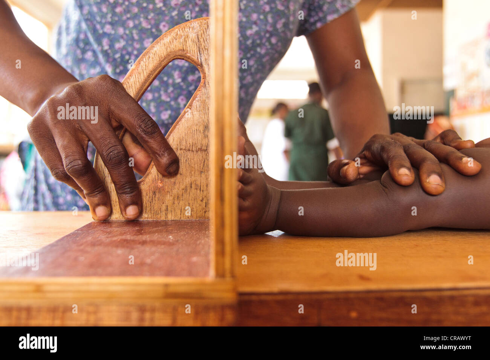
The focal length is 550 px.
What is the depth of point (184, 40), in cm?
105.7
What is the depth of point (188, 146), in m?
1.055
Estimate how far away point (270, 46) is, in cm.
151.8
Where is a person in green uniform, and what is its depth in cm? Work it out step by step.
Position in the image: (308, 138)
Endpoints: (307, 180), (313, 82)
Size in the image = √((313 - 307)² + (180 - 82)²) = 98 px
True size ≈ 82.0 cm
Distance from the camera = focal length · true size / size in the image = 550 · 82.0 / 98 = 460.2 cm
